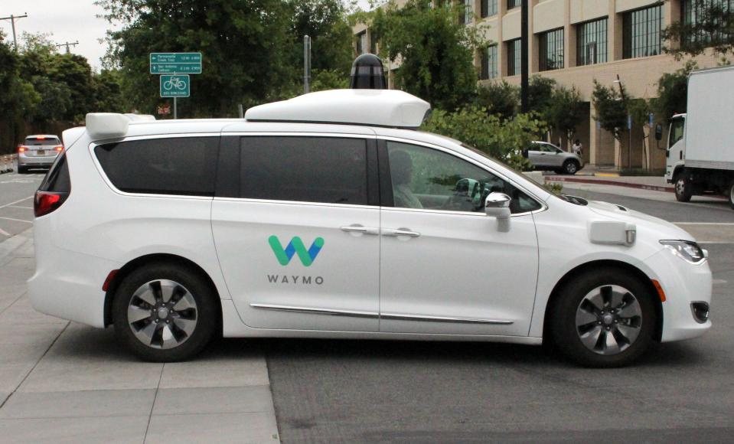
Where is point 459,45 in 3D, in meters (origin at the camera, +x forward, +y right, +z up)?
(44.00, 4.16, 7.92)

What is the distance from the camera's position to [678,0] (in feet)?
136

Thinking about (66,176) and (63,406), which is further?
(66,176)

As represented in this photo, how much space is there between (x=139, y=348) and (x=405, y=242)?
1.99 meters

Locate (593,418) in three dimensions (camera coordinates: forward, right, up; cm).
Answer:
(552, 127, -110)

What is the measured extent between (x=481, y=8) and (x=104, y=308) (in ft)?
187

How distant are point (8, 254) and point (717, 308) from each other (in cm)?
947

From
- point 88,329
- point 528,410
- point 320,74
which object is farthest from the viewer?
point 320,74

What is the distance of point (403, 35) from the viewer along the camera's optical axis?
4247 centimetres

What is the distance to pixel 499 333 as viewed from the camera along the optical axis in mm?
6754

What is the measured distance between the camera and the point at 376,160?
6848 millimetres

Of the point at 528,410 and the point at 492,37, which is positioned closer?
the point at 528,410

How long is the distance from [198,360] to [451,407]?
2.06 metres

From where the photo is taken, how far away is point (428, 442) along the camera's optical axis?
5066mm

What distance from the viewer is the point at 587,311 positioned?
6676 millimetres

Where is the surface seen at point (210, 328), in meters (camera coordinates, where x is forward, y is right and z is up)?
(6.82, -1.09, -0.74)

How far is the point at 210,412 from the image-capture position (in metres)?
5.62

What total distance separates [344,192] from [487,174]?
1006 millimetres

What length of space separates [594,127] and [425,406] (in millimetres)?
46605

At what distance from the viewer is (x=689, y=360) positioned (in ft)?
23.1

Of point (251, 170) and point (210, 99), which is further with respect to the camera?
point (210, 99)

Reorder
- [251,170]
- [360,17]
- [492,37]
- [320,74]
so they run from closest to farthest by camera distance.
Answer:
[251,170], [320,74], [360,17], [492,37]

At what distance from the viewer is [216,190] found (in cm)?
685
